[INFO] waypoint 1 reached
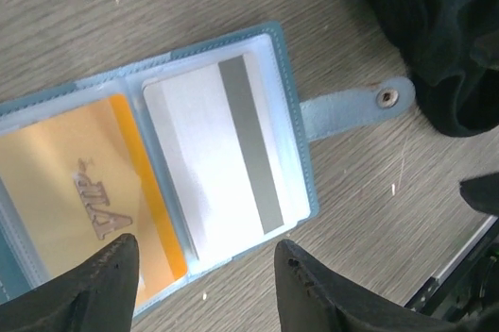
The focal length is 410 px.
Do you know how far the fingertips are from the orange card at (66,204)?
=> 5.3 cm
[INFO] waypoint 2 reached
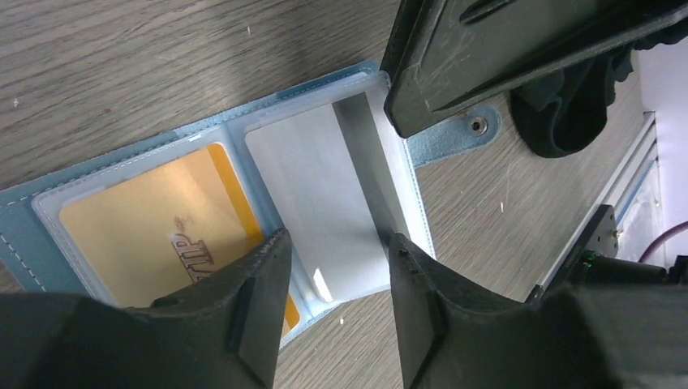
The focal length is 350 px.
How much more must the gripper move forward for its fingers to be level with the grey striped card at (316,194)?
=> 1.4 cm
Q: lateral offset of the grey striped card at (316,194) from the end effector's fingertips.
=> left: 0.9 cm
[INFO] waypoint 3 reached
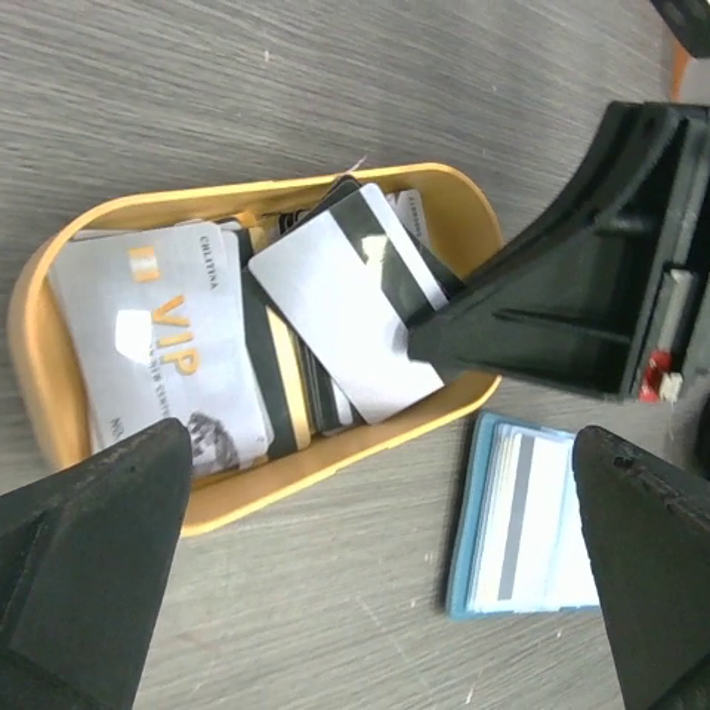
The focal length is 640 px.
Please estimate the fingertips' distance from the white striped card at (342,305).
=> 9.4 cm
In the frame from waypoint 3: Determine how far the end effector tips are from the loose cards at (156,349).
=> 9.9 cm
